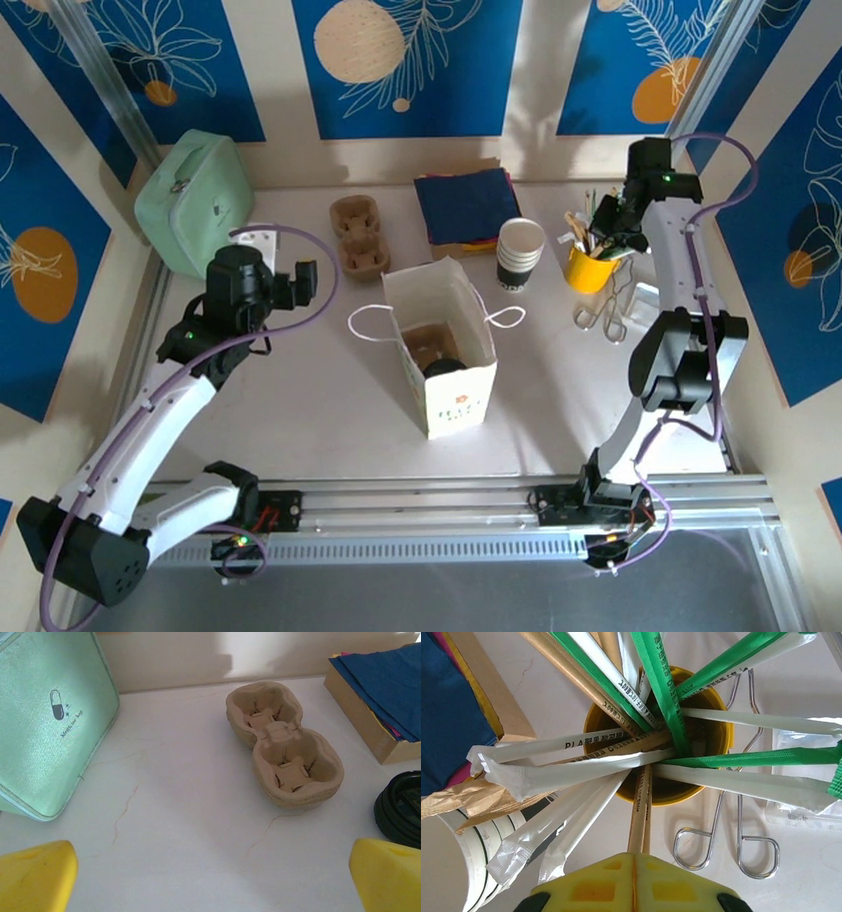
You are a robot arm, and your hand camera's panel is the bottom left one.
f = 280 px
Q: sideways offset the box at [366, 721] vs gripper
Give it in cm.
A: Roughly 24.6cm right.
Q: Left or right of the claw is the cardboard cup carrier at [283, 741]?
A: Right for the cardboard cup carrier at [283, 741].
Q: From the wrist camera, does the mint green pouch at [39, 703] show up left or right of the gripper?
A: Left, that's it.
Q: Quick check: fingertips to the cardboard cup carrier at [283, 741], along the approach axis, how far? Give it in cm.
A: Roughly 28.1cm ahead of the tips.
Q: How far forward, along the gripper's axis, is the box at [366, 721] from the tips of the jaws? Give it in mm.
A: It's 339mm.
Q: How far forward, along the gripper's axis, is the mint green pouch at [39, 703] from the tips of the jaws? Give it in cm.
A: Around 25.3cm to go.
